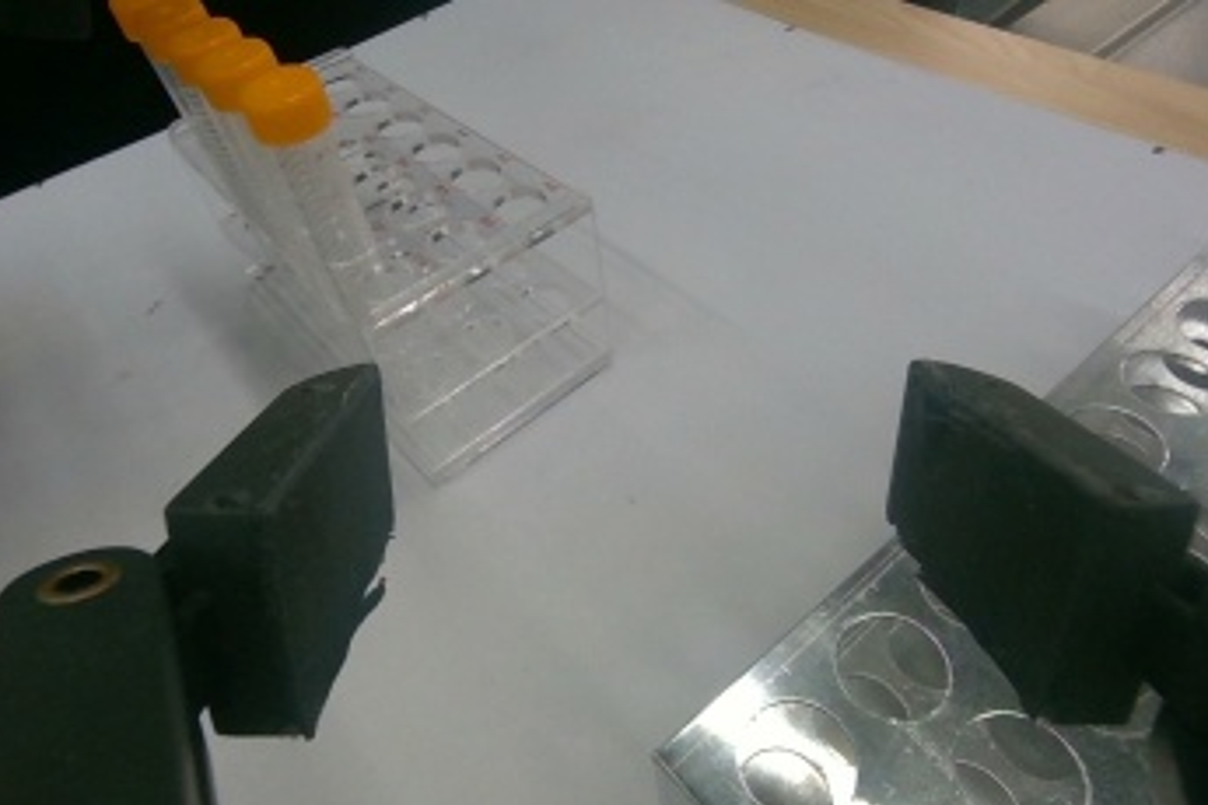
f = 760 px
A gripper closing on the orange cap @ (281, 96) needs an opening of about 2.0 centimeters.
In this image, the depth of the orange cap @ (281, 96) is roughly 18.5 centimeters.
